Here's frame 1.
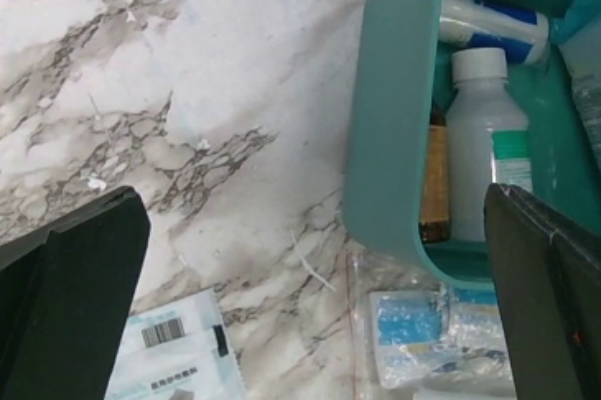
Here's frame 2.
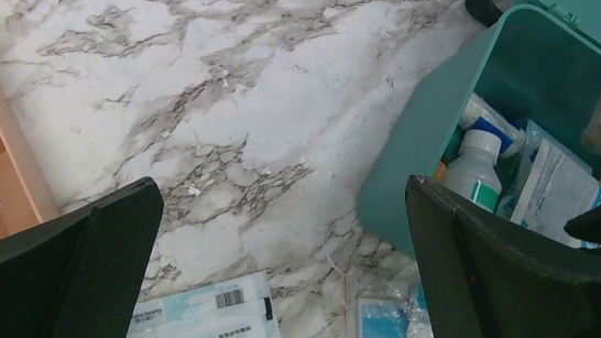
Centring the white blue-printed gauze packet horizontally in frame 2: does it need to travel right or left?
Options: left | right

right

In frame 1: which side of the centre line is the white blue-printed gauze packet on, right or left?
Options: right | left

left

